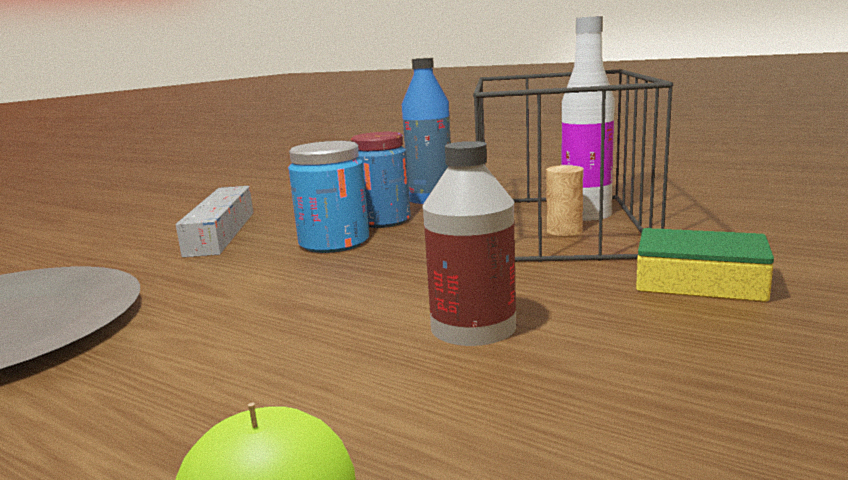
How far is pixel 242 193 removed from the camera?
0.83 metres

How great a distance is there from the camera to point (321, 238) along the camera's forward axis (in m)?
0.68

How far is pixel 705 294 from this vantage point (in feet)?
1.69

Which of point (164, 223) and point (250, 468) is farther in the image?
point (164, 223)

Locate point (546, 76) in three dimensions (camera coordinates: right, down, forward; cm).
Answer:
(15.5, -20.7, 79.2)

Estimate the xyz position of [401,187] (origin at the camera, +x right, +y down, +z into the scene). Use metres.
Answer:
(-0.028, -0.064, 0.765)

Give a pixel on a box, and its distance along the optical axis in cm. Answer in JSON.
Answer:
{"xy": [214, 222], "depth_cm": 69.8}

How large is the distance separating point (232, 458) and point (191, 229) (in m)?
0.50

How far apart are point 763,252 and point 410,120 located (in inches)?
19.00

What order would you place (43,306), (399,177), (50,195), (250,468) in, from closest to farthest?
1. (250,468)
2. (43,306)
3. (399,177)
4. (50,195)

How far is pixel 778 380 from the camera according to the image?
392mm

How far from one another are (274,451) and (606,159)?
58.6cm

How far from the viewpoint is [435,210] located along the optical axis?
0.44 m

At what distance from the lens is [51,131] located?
7.159 ft

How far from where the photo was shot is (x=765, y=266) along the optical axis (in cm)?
49.2

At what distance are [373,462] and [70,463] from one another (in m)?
0.17

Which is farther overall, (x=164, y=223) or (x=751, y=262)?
(x=164, y=223)

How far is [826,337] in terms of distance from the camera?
0.44 metres
